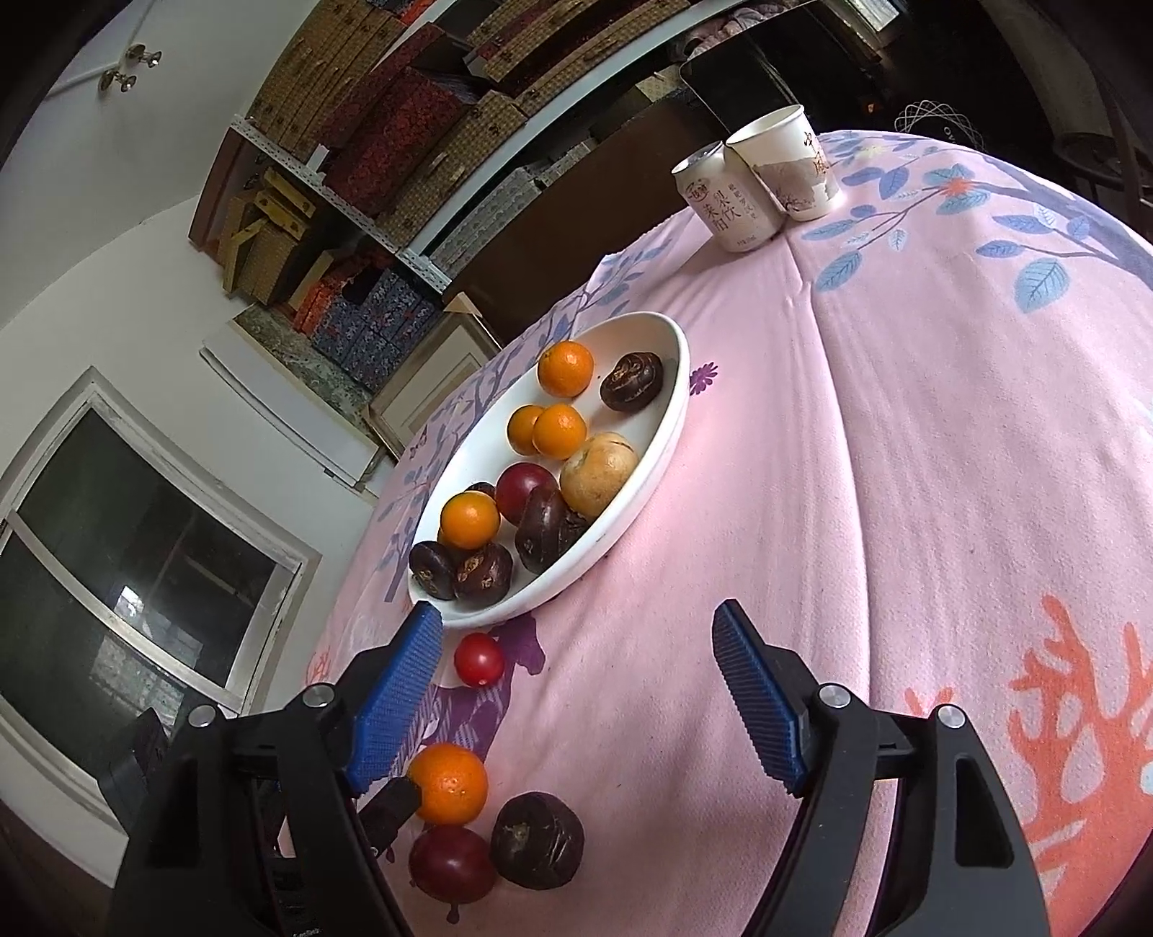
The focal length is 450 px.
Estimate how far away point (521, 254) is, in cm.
108.0
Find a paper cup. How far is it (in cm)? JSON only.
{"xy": [778, 144], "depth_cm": 21.8}
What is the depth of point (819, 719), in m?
0.066
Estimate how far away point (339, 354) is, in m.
1.482
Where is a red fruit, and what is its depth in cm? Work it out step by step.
Location: (518, 479)
Opposite edges: (498, 510), (543, 466)
Size in the image = √((543 − 498)² + (510 − 466)²) = 63 px
True size ≈ 3.7 cm
Depth = focal length × true size ÷ size in the image = 450 × 3.7 ÷ 63 = 26.4 cm
